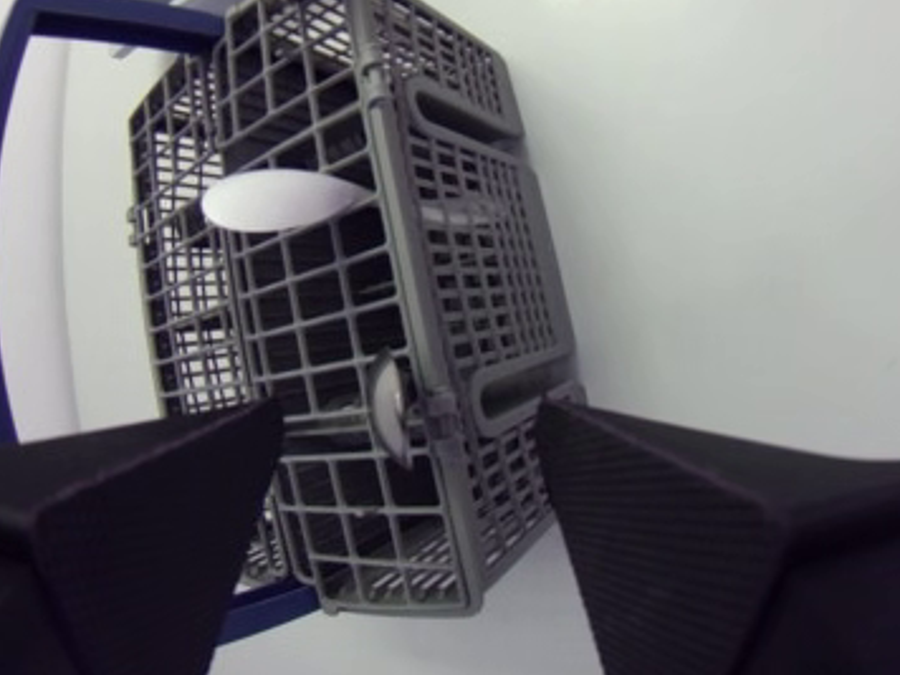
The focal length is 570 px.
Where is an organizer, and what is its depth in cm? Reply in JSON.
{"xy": [345, 87], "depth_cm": 17.6}
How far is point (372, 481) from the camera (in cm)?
16.5
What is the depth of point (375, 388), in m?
0.126
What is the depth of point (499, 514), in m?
0.164
